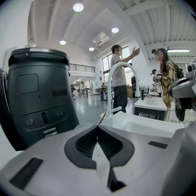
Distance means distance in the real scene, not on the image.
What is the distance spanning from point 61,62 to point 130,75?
4960 mm

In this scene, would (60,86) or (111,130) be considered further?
(60,86)

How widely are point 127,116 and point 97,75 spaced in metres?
6.390

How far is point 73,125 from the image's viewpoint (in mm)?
482

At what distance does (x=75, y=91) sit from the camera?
5131 mm

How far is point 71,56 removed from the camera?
4.378m

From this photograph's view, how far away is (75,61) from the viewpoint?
15.456 ft

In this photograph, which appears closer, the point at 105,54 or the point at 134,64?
the point at 134,64

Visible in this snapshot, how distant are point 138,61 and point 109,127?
494.7cm

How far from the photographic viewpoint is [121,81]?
0.942 meters

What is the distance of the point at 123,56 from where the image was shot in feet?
13.395

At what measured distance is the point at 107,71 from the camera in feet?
18.253

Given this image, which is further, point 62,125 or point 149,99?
point 149,99

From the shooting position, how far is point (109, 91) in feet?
0.770

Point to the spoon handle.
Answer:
[102,119]

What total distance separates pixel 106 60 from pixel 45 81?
6399 millimetres

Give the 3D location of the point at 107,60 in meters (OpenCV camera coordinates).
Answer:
(0.977, -3.804, 5.248)

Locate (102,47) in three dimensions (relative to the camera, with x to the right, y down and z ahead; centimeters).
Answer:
(46.0, -483.8, 448.9)
